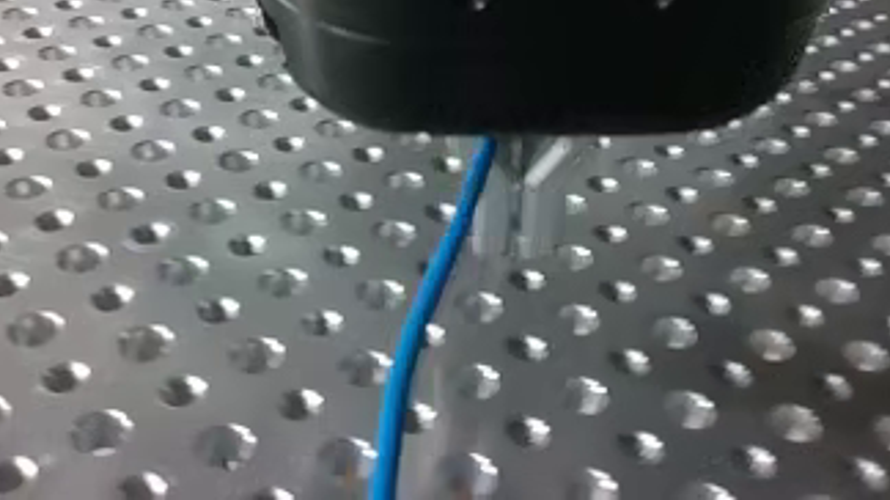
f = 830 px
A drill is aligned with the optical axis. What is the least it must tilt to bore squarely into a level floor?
50 degrees
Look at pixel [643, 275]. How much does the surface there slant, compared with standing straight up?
90 degrees
